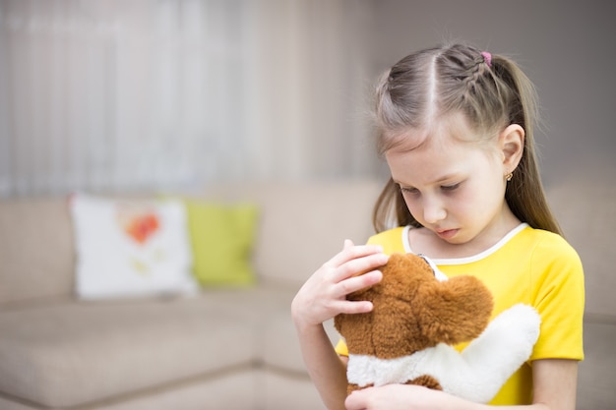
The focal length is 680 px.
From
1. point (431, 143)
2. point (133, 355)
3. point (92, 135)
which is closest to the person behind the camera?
point (431, 143)

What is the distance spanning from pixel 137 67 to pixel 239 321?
1.43 meters

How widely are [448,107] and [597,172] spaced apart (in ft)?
2.14

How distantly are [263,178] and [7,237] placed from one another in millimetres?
1512

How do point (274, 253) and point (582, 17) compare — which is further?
point (274, 253)

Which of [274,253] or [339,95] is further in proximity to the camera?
[339,95]

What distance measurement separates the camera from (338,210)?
100 inches

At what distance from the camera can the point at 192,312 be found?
2.28 metres

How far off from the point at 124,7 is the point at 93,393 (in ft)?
5.96

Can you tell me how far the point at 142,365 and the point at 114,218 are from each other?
2.49 ft

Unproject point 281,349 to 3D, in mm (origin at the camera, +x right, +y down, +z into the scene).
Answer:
(-82, 452, 2143)

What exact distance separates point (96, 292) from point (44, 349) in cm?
62

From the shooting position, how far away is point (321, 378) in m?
0.92

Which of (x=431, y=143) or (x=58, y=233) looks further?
(x=58, y=233)

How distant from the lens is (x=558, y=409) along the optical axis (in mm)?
779

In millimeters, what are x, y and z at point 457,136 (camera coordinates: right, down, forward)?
(180, -83, 829)

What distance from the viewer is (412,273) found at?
0.76 meters

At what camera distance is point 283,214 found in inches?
107

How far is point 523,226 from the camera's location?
90cm

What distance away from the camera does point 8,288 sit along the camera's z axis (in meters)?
2.30

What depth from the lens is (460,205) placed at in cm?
84

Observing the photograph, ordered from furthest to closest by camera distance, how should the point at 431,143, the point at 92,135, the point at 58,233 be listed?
the point at 92,135
the point at 58,233
the point at 431,143

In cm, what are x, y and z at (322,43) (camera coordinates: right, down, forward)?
(8, -89, 376)
